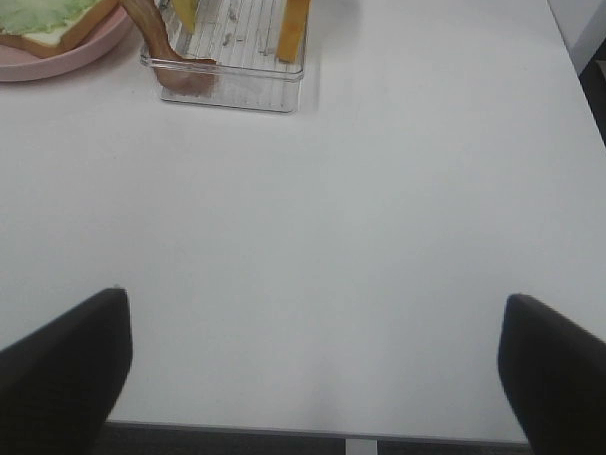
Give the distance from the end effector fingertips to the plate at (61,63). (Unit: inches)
15.8
